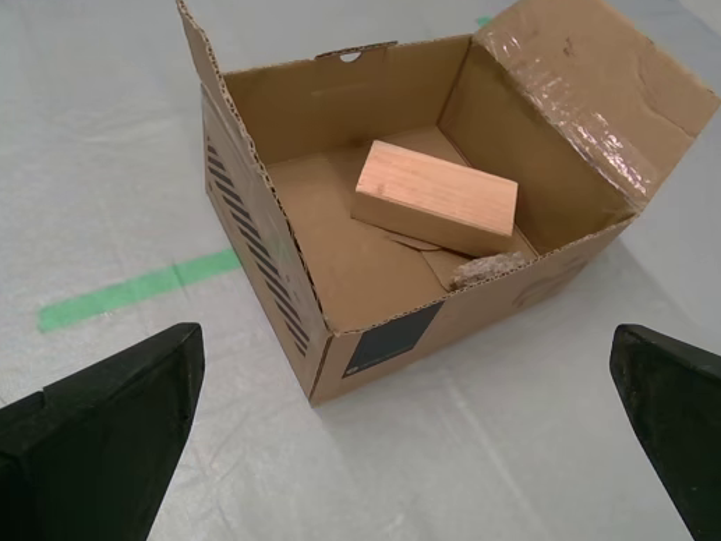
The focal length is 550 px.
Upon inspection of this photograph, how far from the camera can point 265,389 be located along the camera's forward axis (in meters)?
0.362

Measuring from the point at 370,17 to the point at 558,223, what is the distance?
34.5 centimetres

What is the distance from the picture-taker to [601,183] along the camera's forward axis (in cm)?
38.3

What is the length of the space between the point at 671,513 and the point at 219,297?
34.2cm

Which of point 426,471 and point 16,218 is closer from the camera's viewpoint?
point 426,471

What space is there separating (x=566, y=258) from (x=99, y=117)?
39.3 centimetres

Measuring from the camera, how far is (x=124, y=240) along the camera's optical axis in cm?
40.2

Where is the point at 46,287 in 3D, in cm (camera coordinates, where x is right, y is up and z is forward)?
(-21.5, -1.2, 37.1)

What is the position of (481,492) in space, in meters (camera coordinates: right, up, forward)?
(0.077, -0.142, 0.353)

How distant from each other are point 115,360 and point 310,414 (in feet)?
0.934

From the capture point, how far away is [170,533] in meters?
0.308

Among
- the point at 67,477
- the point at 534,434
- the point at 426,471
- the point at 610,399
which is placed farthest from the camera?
the point at 610,399

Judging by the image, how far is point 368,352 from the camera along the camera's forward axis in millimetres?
316

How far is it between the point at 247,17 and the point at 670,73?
41.7cm

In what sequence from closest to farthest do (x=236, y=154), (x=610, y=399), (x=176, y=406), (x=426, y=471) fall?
(x=176, y=406), (x=236, y=154), (x=426, y=471), (x=610, y=399)

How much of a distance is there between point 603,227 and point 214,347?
289mm

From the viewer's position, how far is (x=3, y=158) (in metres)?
0.420

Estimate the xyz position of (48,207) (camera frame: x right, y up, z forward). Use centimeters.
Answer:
(-23.4, 4.8, 40.4)

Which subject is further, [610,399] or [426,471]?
[610,399]

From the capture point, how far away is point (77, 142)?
0.443 metres

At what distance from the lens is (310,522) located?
32.4 centimetres

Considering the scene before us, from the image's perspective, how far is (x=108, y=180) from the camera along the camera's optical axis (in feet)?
1.403

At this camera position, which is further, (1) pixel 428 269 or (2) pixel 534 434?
(1) pixel 428 269
